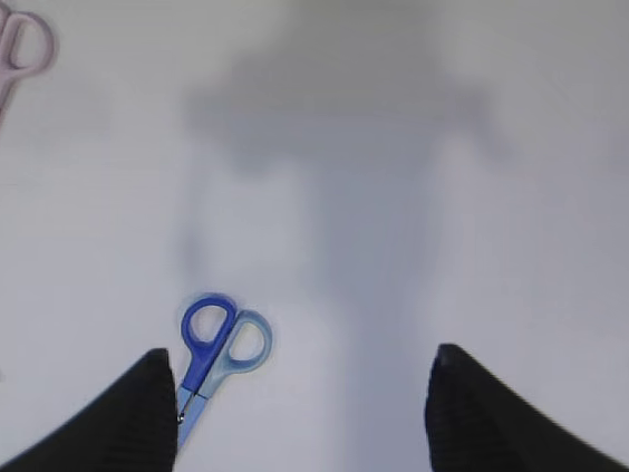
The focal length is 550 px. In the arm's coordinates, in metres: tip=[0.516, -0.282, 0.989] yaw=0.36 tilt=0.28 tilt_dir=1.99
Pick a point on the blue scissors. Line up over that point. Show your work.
Blue scissors: pixel (214, 352)
Where the gripper would land: (299, 241)
Gap right in the picture ≈ -0.049 m
Gap up in the picture ≈ -0.063 m
Picture right, in the arm's axes = (cos(yaw), sin(yaw)) = (cos(0.36), sin(0.36)) = (0.936, 0.352)
Picture up, in the arm's axes = (-sin(yaw), cos(yaw)) = (-0.352, 0.936)
Move = gap right × picture right + gap up × picture up = -0.049 × (0.936, 0.352) + (-0.063) × (-0.352, 0.936) = (-0.024, -0.076) m
Goal = tip + move = (0.516, -0.282) + (-0.024, -0.076) = (0.492, -0.358) m
Length of the move = √((-0.024)² + (-0.076)²) = 0.080 m
Lined up to begin with (within 0.02 m)? 0.080 ≥ 0.02, so no
